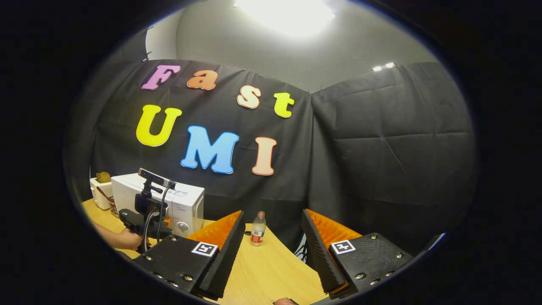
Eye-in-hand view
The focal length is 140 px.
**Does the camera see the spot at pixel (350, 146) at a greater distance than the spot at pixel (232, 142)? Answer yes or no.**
No.

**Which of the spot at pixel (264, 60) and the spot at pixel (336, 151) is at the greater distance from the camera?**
The spot at pixel (264, 60).

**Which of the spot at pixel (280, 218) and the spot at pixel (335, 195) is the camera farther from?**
The spot at pixel (280, 218).

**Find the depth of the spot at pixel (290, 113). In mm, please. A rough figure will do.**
Roughly 1026mm.

